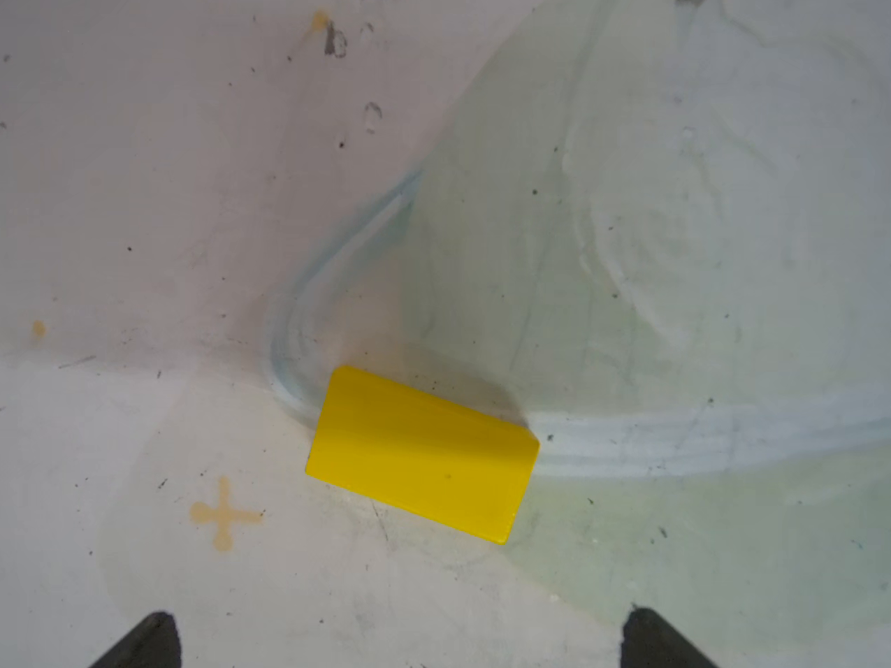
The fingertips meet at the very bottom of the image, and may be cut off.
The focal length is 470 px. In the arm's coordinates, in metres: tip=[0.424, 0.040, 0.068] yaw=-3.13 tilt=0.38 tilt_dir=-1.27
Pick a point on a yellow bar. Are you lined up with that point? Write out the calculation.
Yellow bar: pixel (421, 454)
Going straight down, the gripper lands at: (419, 524)
Error right in the picture: about 0.001 m
Error up in the picture: about 0.026 m
Picture right, in the arm's axes = (cos(yaw), sin(yaw)) = (cos(-3.13), sin(-3.13)) = (-1.000, -0.012)
Picture up, in the arm's axes = (-sin(yaw), cos(yaw)) = (0.012, -1.000)
Move = error right * picture right + error up * picture up = 0.001 * (-1.000, -0.012) + 0.026 * (0.012, -1.000) = (-0.001, -0.026) m
Target = tip + move = (0.424, 0.040) + (-0.001, -0.026) = (0.423, 0.014) m
Length of the move = sqrt((-0.001)^2 + (-0.026)^2) = 0.026 m
Lined up (within 0.02 m)? 0.026 >= 0.02, so no
